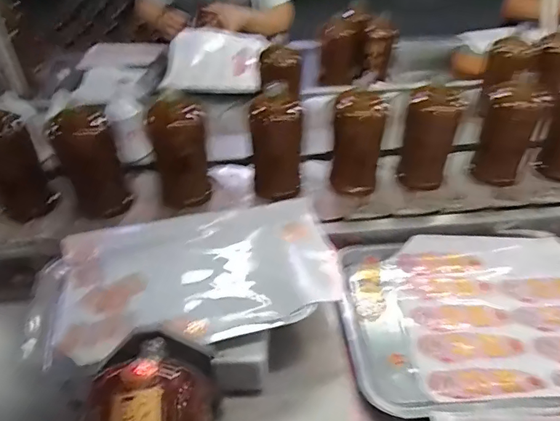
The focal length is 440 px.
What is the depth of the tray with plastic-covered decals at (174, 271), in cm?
52.9
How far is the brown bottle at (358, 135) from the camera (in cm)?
67.6
